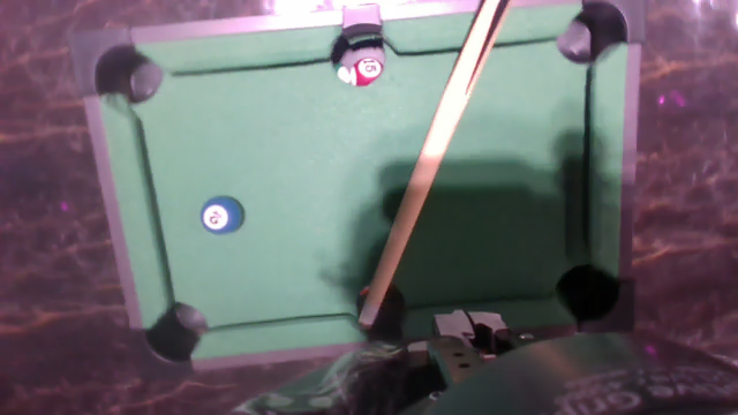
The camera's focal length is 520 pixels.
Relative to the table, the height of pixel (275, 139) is 0.0 cm.
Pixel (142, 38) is 1.6 cm above the table.
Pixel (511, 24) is 1.7 cm above the table.
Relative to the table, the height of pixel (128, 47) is 1.5 cm.
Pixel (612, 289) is 1.7 cm above the table.
